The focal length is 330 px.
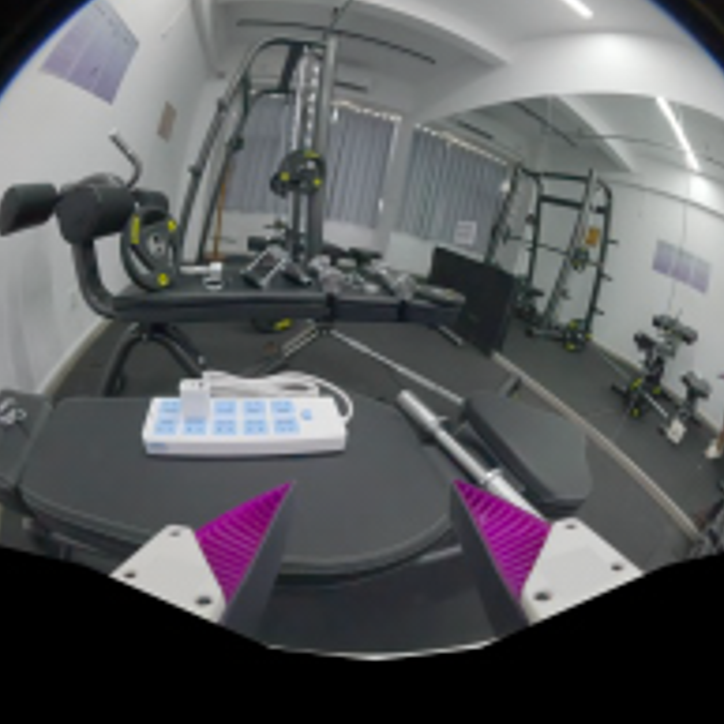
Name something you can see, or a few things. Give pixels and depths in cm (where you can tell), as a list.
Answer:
- dark round table [350,470]: 43.5 cm
- rack [557,264]
- white power strip [249,414]: 45.1 cm
- exercise bike [99,226]
- cable machine [294,151]

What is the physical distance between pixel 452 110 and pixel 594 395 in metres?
3.24

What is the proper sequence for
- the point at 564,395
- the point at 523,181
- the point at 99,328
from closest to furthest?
1. the point at 99,328
2. the point at 564,395
3. the point at 523,181

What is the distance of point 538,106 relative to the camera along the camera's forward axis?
268.2 centimetres

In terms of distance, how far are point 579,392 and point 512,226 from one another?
10.973 feet

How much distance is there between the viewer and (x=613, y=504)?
3.691 ft

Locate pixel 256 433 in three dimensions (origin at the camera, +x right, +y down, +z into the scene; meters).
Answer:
(-0.142, 0.096, 0.422)

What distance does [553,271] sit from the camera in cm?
440.7

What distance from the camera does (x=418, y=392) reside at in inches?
70.71

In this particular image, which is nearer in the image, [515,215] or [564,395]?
[564,395]

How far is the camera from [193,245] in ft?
11.71

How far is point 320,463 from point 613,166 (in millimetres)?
5514

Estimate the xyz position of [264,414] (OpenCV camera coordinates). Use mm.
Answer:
(-142, 76, 460)

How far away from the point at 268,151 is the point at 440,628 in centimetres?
483.2

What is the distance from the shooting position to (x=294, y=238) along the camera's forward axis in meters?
2.30

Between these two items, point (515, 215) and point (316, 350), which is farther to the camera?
point (515, 215)

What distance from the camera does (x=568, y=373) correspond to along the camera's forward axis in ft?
8.61

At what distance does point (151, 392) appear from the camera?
1304mm
